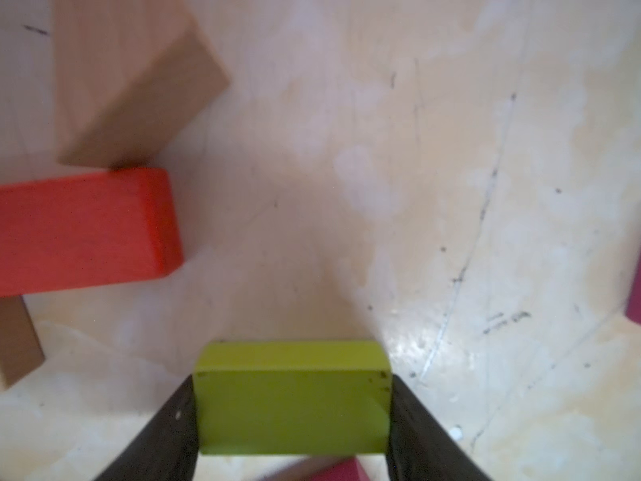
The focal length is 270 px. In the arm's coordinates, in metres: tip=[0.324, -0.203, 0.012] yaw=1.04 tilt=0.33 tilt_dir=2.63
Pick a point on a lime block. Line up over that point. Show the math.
Lime block: pixel (291, 412)
Going straight down, the gripper lands at: (291, 390)
Error right in the picture ≈ 0.000 m
Error up in the picture ≈ 0.002 m
Picture right, in the arm's axes = (cos(yaw), sin(yaw)) = (cos(1.04), sin(1.04)) = (0.506, 0.862)
Picture up, in the arm's axes = (-sin(yaw), cos(yaw)) = (-0.862, 0.506)
Move = error right × picture right + error up × picture up = 0.000 × (0.506, 0.862) + 0.002 × (-0.862, 0.506) = (-0.002, 0.001) m
Target = tip + move = (0.324, -0.203) + (-0.002, 0.001) = (0.322, -0.202) m
Distance to move = √((-0.002)² + 0.001²) = 0.002 m
Lined up already (within 0.02 m)? 0.002 < 0.02, so yes
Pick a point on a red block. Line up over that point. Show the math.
Red block: pixel (60, 232)
Going straight down, the gripper lands at: (291, 390)
Error right in the picture ≈ -0.063 m
Error up in the picture ≈ 0.054 m
Picture right, in the arm's axes = (cos(yaw), sin(yaw)) = (cos(1.04), sin(1.04)) = (0.506, 0.862)
Picture up, in the arm's axes = (-sin(yaw), cos(yaw)) = (-0.862, 0.506)
Move = error right × picture right + error up × picture up = -0.063 × (0.506, 0.862) + 0.054 × (-0.862, 0.506) = (-0.078, -0.027) m
Target = tip + move = (0.324, -0.203) + (-0.078, -0.027) = (0.246, -0.230) m
Distance to move = √((-0.078)² + (-0.027)²) = 0.083 m
Lined up already (within 0.02 m)? 0.083 ≥ 0.02, so no
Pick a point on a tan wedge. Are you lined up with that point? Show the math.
Tan wedge: pixel (126, 83)
Going straight down, the gripper lands at: (291, 390)
Error right in the picture ≈ -0.032 m
Error up in the picture ≈ 0.084 m
Picture right, in the arm's axes = (cos(yaw), sin(yaw)) = (cos(1.04), sin(1.04)) = (0.506, 0.862)
Picture up, in the arm's axes = (-sin(yaw), cos(yaw)) = (-0.862, 0.506)
Move = error right × picture right + error up × picture up = -0.032 × (0.506, 0.862) + 0.084 × (-0.862, 0.506) = (-0.089, 0.015) m
Target = tip + move = (0.324, -0.203) + (-0.089, 0.015) = (0.235, -0.188) m
Distance to move = √((-0.089)² + 0.015²) = 0.090 m
Lined up (within 0.02 m)? 0.090 ≥ 0.02, so no
